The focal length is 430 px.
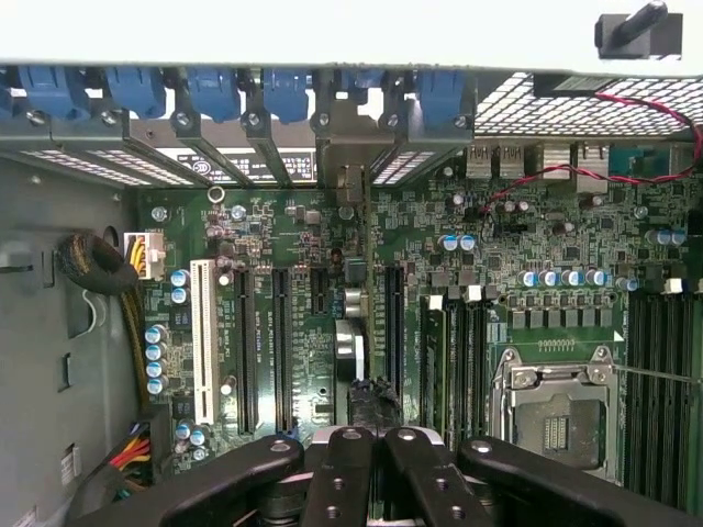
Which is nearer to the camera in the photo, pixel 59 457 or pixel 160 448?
pixel 59 457

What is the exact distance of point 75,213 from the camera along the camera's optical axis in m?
0.183

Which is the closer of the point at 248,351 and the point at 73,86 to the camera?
the point at 73,86

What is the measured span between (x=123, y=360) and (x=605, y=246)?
275 mm

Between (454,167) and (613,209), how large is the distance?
0.326ft

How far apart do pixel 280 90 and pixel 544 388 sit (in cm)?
21.8

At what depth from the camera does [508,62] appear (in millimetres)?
88

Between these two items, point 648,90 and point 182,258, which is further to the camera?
point 182,258

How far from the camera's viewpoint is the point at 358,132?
5.07 inches

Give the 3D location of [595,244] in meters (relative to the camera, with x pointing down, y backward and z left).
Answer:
(-0.014, -0.249, -0.142)

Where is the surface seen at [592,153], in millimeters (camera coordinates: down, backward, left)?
(-58, -215, -121)

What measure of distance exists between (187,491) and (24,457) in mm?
112

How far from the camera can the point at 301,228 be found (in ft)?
0.777

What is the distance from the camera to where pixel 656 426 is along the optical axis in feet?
0.837

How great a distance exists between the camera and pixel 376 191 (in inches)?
9.41

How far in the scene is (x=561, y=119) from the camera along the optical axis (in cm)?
17.8

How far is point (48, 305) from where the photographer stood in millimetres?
166

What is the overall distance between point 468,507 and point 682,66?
10.1cm

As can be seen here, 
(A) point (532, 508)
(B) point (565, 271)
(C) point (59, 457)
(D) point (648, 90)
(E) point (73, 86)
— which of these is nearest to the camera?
(A) point (532, 508)

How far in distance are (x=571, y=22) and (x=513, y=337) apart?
18.9 centimetres

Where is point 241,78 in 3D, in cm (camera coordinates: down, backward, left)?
(-5.3, -11.9, 3.0)

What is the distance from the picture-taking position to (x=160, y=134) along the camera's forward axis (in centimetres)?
13.1

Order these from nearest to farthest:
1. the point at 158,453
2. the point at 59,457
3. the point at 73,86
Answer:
the point at 73,86 < the point at 59,457 < the point at 158,453
